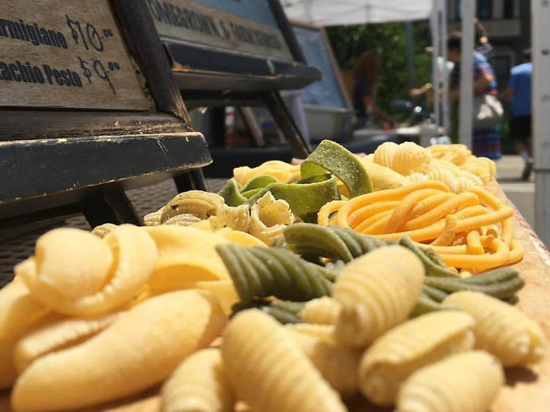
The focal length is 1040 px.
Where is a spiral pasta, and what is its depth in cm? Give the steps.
Position in the image: (88, 268)
Opposite edges: (22, 278), (155, 258)
Size in pixels = sqrt((155 - 22)**2 + (278 - 258)**2) = 134 px
True size ~ 3.7 cm
Distance = focal length * true size / size in pixels = 1040 * 3.7 / 134 = 28.7 cm
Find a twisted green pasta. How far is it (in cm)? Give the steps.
Position in the image: (274, 273)
Opposite edges: (217, 251), (331, 287)
Size in pixels = sqrt((331 - 217)**2 + (287 - 251)**2) = 120 px
True size ~ 3.6 cm
Distance = focal length * true size / size in pixels = 1040 * 3.6 / 120 = 31.2 cm
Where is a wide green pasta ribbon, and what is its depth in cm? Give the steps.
Position in the image: (290, 192)
Opposite edges: (218, 192), (338, 193)
Size in pixels = sqrt((338 - 218)**2 + (193 - 192)**2) = 120 px
True size ~ 5.0 cm
Distance = focal length * true size / size in pixels = 1040 * 5.0 / 120 = 43.3 cm
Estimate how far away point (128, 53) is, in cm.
51.7
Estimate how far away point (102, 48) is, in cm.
49.4
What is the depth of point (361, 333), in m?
0.269
